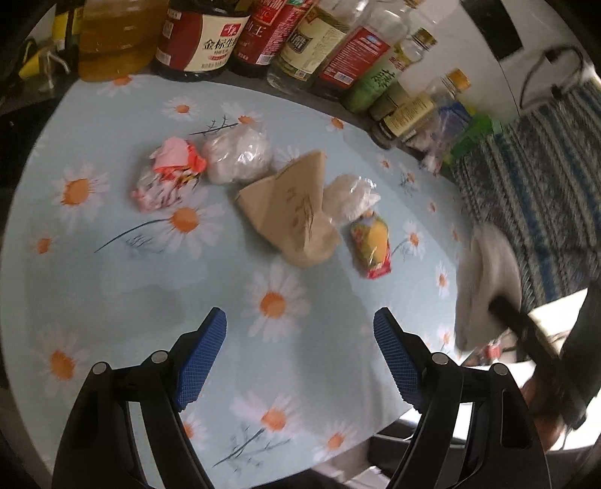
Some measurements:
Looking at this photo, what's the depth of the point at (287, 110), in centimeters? 26.4cm, roughly.
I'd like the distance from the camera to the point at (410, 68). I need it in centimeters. Looks like 26.6cm.
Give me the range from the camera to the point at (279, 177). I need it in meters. I'd say 0.179m.
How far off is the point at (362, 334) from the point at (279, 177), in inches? It's about 6.7in.
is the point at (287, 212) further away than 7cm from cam Yes.
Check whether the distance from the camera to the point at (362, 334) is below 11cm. No.
